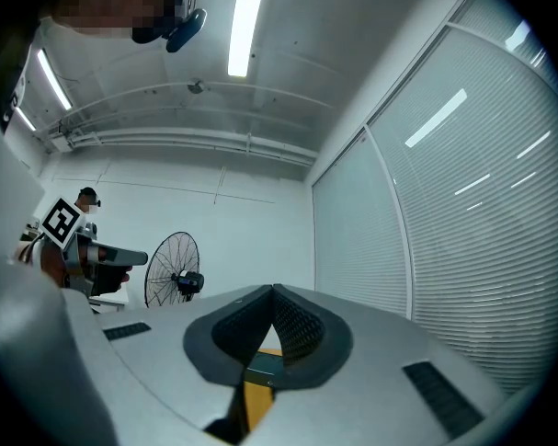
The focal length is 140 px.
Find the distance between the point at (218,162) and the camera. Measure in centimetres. Approximately 217.0 cm.
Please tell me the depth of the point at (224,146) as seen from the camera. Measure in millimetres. 1765 mm.
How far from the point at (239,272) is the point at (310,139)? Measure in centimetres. That's roughly 246.1 cm.
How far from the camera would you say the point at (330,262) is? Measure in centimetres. Estimated at 139.6 cm.
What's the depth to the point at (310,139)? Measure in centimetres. Close to 224.9 cm.
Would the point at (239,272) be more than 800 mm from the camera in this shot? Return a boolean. true
